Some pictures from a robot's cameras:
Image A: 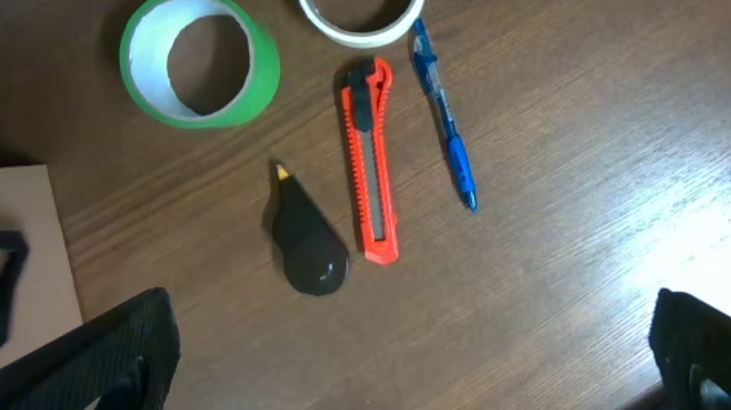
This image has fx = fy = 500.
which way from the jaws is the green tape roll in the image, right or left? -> left
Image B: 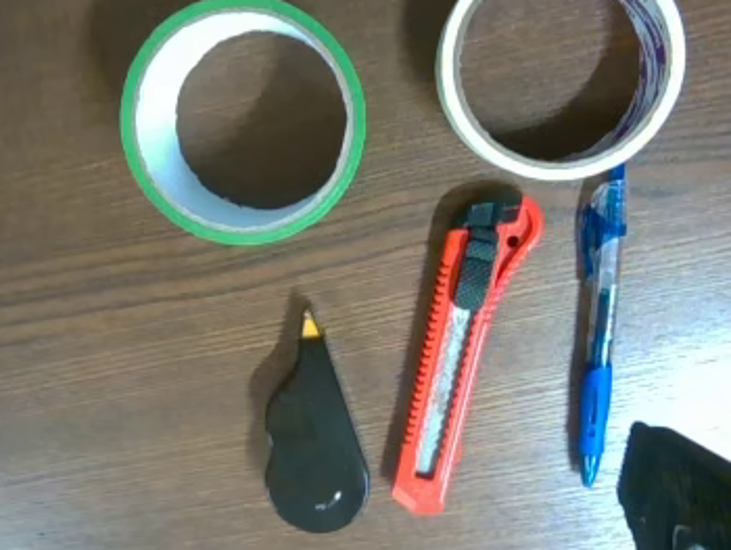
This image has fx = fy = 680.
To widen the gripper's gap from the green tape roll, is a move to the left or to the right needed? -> right
